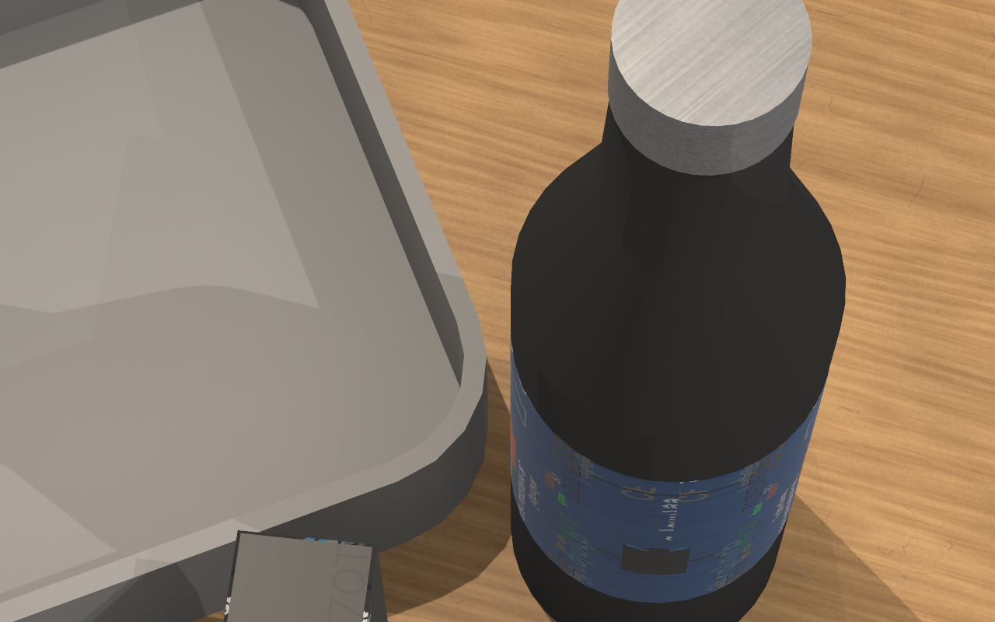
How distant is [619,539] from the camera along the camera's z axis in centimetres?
56.0

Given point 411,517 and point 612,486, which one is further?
point 411,517

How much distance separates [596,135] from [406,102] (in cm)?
4.6

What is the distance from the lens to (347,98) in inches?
26.35

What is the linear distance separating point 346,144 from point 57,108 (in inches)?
2.71

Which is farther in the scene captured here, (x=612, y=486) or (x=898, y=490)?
(x=898, y=490)

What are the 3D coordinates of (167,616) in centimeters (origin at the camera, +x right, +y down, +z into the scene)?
(-7.2, 6.6, 62.6)

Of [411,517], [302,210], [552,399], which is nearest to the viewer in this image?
[552,399]

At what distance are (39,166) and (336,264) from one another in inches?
2.94

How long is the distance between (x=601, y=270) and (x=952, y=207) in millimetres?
211

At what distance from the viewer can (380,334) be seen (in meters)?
0.66

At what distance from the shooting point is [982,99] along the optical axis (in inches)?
26.92

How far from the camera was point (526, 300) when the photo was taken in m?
0.51

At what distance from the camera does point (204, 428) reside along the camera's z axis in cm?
64.9

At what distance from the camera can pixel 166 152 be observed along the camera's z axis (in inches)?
26.62

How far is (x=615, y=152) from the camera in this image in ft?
1.49

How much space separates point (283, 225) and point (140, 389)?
5.1cm

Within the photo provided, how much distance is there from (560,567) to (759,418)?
10.3 centimetres

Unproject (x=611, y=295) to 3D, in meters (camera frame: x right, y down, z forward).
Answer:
(0.019, -0.003, 0.484)

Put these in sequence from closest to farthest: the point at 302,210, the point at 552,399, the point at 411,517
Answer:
the point at 552,399
the point at 411,517
the point at 302,210

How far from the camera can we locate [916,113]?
0.68 m

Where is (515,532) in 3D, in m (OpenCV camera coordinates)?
(0.004, 0.048, 0.624)
